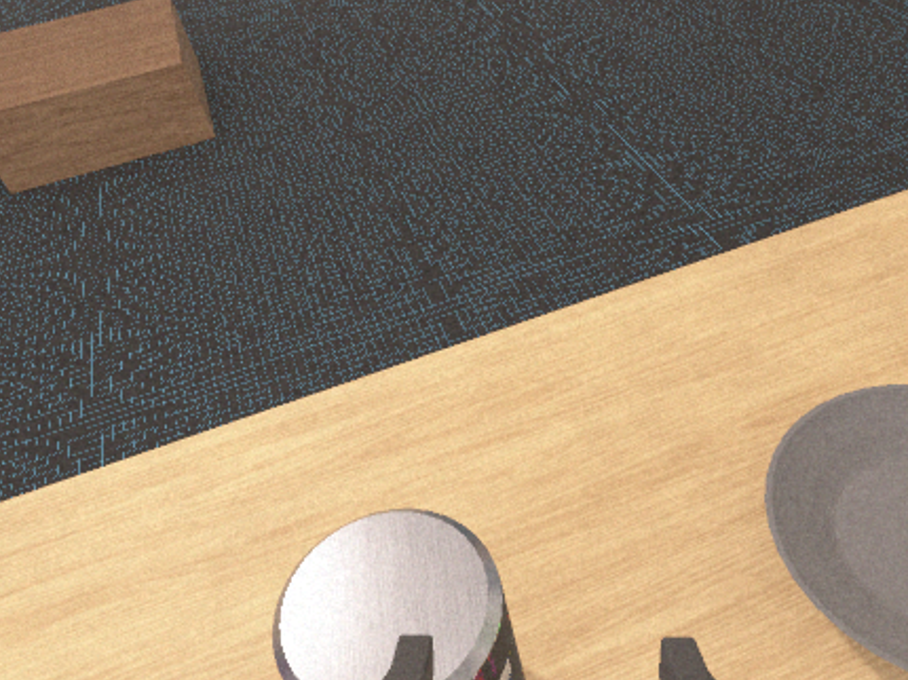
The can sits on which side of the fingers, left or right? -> Left
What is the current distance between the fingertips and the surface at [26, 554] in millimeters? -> 339 mm
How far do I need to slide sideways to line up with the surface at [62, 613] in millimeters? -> Left: 232 mm
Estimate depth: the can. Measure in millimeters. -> 232 mm
